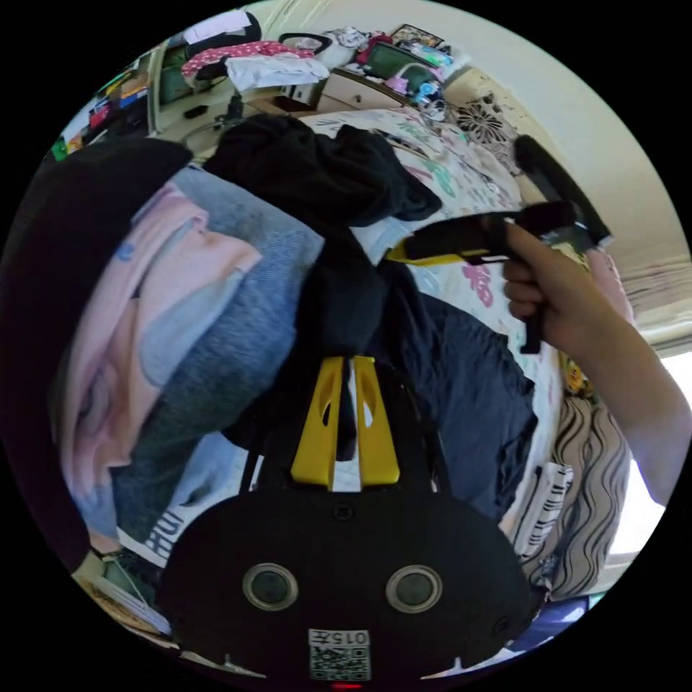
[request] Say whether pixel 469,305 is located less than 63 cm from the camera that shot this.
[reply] Yes
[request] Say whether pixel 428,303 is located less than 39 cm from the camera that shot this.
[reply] Yes
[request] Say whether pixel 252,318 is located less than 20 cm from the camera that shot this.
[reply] Yes
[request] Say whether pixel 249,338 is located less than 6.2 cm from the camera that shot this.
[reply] No
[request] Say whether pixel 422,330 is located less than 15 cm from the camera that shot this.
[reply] No
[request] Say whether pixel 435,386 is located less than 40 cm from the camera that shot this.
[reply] Yes
